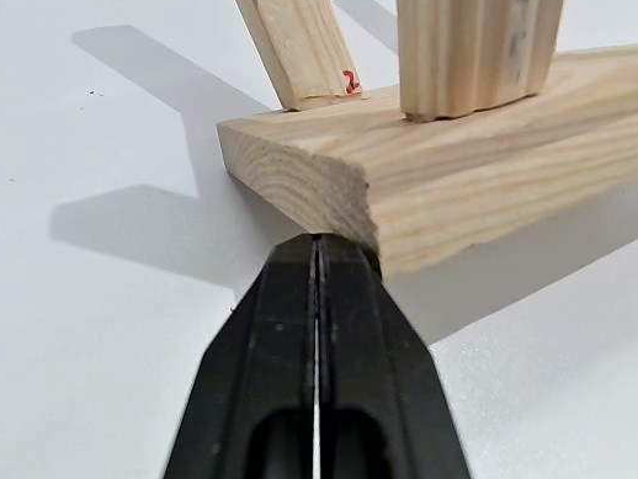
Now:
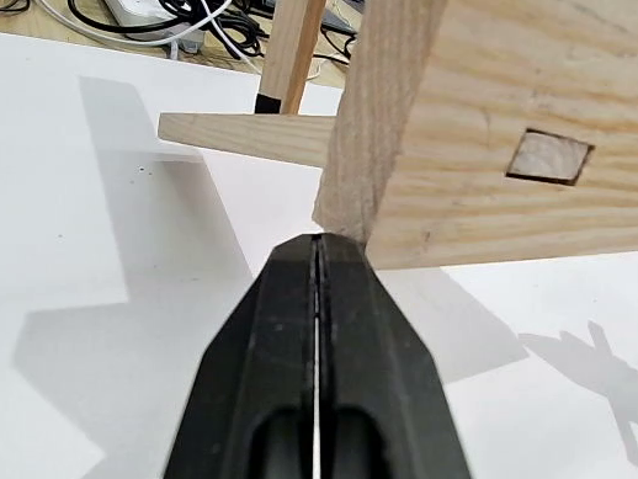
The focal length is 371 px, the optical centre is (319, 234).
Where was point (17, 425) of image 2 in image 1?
out of view
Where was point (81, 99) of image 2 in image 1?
[20, 37]
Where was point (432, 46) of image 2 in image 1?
moved
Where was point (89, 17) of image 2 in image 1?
out of view
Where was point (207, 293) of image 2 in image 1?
[181, 207]
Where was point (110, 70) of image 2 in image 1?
[48, 0]
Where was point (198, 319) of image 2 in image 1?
[175, 236]
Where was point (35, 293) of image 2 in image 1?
out of view
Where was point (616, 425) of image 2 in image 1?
out of view
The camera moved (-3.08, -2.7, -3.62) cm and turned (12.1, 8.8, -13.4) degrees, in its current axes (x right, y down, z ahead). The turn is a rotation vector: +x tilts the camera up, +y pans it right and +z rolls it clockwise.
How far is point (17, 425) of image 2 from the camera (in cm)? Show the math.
Same point in image 1: out of view, so can't triangulate
Depth by eye: about 13.4 cm
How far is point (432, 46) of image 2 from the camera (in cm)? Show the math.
Same point in image 1: it moved, so can't triangulate
Depth by eye: about 7.8 cm
